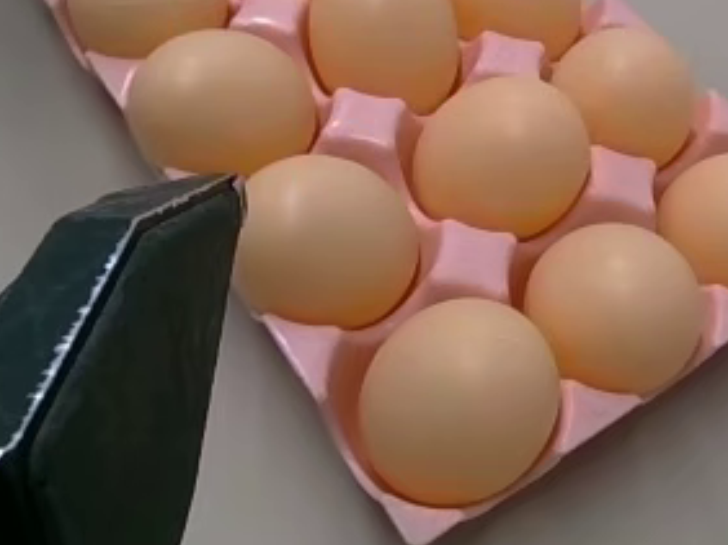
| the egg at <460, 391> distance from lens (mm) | 198 |
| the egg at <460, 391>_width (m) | 0.040 |
